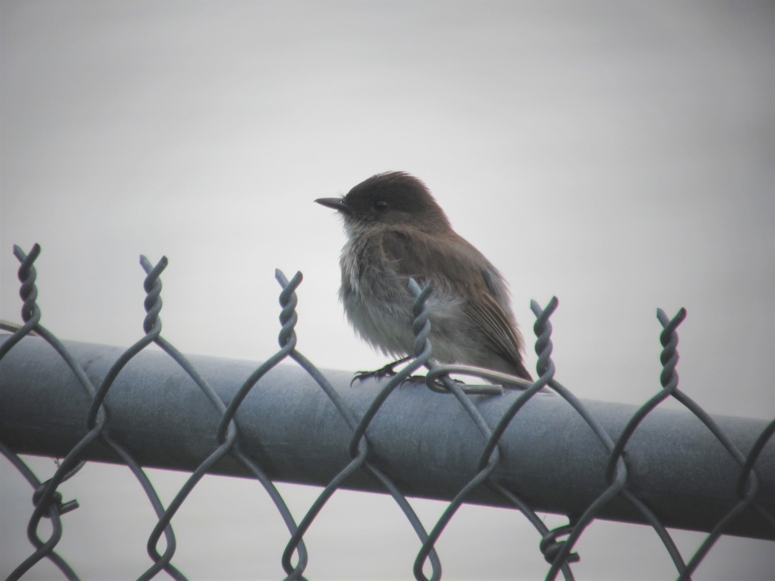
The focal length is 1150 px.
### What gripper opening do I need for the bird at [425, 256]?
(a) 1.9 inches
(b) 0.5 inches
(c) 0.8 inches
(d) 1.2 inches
(a) 1.9 inches

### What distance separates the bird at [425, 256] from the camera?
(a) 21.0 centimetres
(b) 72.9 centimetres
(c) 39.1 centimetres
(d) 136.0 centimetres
(c) 39.1 centimetres

